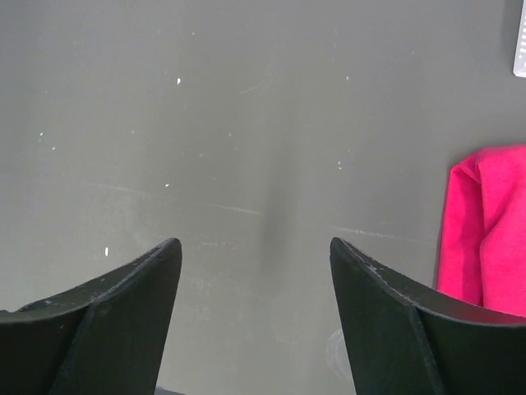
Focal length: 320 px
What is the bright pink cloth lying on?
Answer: The pink cloth is lying on a grey, speckled flat surface.
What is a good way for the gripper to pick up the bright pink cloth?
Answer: Pinch a raised fold
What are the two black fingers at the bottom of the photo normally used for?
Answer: They are used for gripping and picking up objects.
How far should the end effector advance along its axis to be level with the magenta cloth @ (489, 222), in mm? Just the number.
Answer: 72
